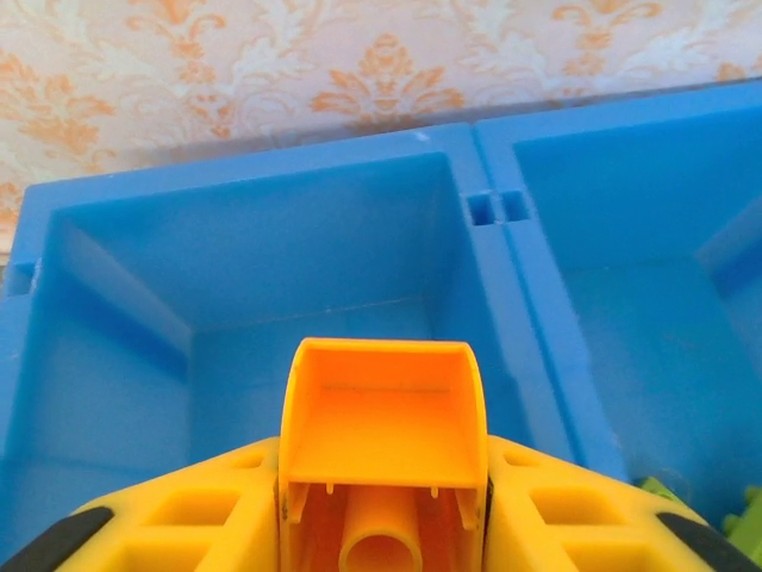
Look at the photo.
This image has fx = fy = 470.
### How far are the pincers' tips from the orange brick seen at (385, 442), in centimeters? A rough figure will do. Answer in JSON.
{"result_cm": 2}

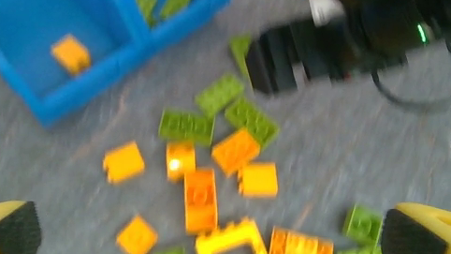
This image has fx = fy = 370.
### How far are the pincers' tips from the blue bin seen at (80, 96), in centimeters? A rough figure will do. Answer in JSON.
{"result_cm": 38}

